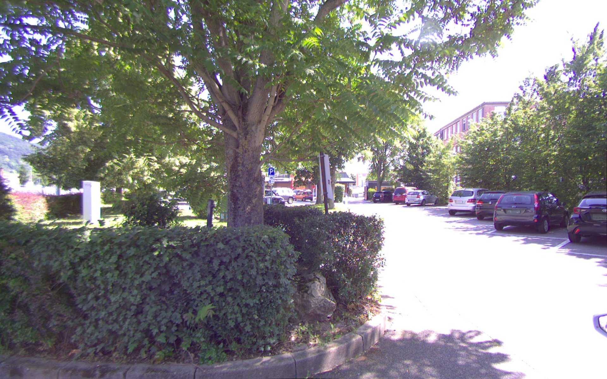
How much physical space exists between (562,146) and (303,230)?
1527 cm

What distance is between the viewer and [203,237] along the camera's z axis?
28.2 ft

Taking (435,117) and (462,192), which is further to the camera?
(462,192)

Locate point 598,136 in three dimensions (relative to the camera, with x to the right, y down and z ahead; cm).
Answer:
(1084, -195, 1152)

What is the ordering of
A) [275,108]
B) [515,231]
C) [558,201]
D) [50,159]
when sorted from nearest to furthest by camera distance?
[275,108], [515,231], [558,201], [50,159]

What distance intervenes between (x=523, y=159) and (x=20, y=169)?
215ft

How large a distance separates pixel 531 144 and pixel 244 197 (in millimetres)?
17765

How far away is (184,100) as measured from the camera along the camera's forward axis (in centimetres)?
426

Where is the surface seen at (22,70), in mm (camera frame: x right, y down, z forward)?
(-3345, -1384, 3682)

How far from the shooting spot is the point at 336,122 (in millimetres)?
3877

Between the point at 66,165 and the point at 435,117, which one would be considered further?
the point at 66,165

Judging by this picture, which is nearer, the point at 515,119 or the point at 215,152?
the point at 215,152

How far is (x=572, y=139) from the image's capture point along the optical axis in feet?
43.2

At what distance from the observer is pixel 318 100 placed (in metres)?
3.12

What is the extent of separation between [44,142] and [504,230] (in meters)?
19.5

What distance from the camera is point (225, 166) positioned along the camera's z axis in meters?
4.68

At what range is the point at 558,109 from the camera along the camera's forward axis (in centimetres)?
1321

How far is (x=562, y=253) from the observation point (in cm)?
741

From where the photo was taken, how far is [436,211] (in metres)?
19.5

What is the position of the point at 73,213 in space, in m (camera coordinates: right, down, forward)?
(-10.97, 1.01, 14.72)

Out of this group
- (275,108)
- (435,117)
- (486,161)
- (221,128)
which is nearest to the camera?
(435,117)

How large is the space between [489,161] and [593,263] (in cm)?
1535

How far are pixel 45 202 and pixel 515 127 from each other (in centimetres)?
2266
